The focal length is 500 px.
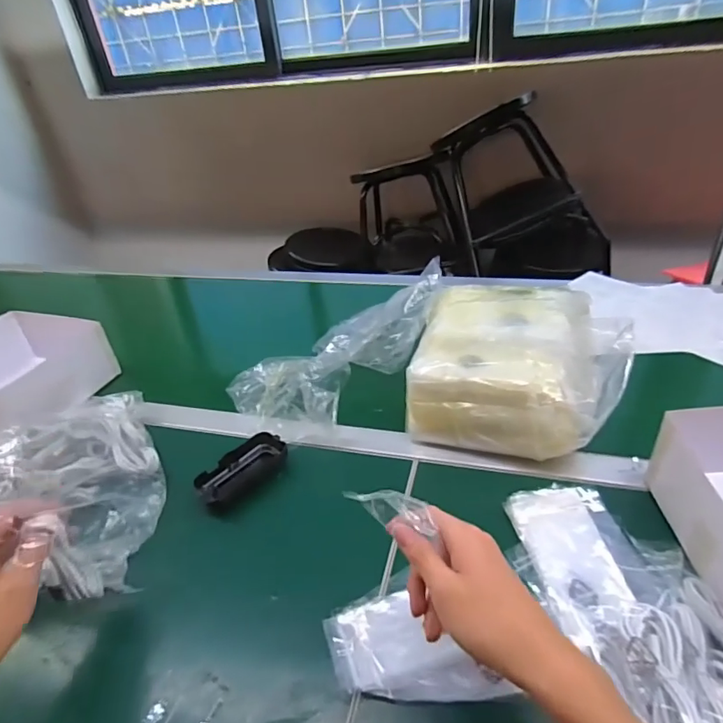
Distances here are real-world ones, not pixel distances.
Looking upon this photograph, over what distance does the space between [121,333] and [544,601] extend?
228.3 cm

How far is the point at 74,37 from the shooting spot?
1.775m

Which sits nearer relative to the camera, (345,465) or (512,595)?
(512,595)

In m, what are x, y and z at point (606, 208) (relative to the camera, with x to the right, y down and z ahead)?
(1.100, -0.688, 2.235)

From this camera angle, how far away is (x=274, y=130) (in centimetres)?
228.2

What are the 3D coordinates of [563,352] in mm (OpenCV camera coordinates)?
(227, -10, 559)

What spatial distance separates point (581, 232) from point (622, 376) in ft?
3.474

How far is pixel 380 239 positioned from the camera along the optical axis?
178.2 centimetres

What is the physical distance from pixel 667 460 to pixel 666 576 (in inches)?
4.16

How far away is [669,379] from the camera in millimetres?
1152

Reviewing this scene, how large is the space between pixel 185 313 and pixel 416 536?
2277 mm

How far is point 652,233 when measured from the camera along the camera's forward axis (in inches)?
83.76

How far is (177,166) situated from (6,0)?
75.4 cm

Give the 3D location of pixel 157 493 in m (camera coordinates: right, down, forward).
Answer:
(-0.231, 0.149, 0.565)

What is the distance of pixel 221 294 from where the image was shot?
2.339 m

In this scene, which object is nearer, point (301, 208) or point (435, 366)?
point (435, 366)

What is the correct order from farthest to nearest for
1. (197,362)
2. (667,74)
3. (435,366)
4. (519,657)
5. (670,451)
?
(197,362) > (667,74) > (435,366) > (670,451) > (519,657)

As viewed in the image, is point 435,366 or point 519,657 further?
point 435,366

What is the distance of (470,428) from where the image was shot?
567mm

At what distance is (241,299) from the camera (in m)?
2.338

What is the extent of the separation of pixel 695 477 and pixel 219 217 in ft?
7.817

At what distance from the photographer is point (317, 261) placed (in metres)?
1.798

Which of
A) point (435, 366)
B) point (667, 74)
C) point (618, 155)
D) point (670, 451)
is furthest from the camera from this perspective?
point (618, 155)
